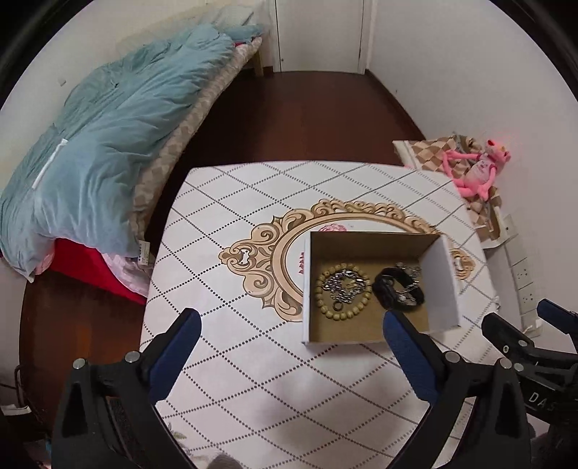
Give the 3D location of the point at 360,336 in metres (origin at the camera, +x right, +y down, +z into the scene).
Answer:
(0.087, 0.113, 0.250)

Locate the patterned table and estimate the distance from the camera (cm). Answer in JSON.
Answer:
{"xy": [253, 361], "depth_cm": 24.2}

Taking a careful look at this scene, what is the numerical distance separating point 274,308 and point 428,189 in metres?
0.353

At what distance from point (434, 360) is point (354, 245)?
207 mm

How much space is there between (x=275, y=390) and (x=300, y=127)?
4.292 ft

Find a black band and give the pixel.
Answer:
(387, 285)

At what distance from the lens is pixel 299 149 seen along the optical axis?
1.082 m

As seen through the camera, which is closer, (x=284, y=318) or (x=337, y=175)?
(x=284, y=318)

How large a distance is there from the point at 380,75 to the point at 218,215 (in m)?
2.041

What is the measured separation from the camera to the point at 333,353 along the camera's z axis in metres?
0.244

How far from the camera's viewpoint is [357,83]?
62.12 inches

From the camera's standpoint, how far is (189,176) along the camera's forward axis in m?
0.395

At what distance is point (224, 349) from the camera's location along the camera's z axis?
0.819 feet

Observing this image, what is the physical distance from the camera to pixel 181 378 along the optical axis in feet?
0.748

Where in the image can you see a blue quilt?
(98,144)

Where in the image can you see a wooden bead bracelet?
(356, 310)

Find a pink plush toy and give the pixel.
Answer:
(477, 170)

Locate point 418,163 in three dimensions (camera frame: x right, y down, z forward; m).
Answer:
(0.481, -0.306, 0.696)

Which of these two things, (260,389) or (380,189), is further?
(380,189)

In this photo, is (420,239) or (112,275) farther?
(112,275)

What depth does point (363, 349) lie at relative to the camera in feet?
0.798

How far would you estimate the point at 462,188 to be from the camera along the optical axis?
2.056ft

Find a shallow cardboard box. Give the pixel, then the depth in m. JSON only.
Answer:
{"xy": [446, 281], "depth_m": 0.217}
